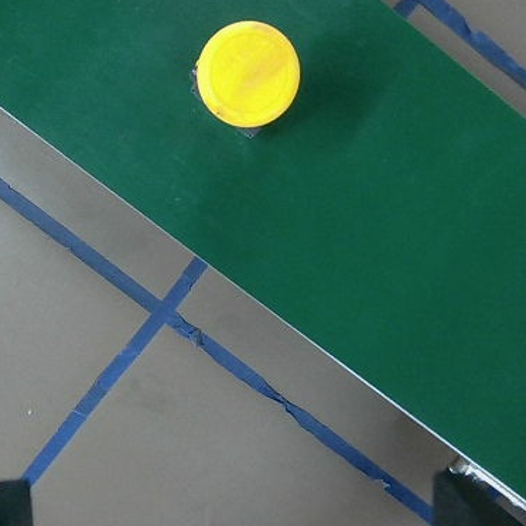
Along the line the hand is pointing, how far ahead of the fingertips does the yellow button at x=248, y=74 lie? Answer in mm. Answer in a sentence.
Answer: The approach depth from the fingertips to the yellow button at x=248, y=74 is about 132 mm.
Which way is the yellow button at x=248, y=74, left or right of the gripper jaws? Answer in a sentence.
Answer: To reach the yellow button at x=248, y=74, the hand has to go right.
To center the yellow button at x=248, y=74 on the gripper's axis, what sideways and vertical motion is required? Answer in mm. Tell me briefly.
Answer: Go 17 mm to the right and 120 mm up.
